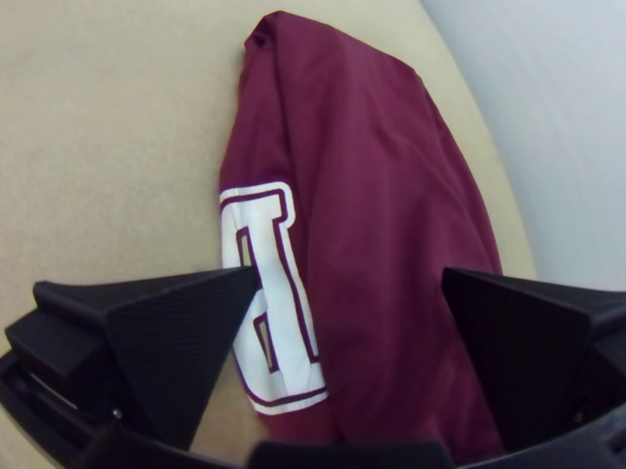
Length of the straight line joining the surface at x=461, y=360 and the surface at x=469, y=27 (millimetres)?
That's roughly 470 mm.
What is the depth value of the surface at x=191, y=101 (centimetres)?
Its depth is about 12.7 cm.
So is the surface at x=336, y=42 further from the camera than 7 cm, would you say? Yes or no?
yes
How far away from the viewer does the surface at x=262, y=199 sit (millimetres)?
116 mm or so.
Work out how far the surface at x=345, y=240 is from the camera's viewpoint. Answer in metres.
Roughly 0.112 m from the viewpoint.
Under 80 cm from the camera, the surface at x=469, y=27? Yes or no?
yes
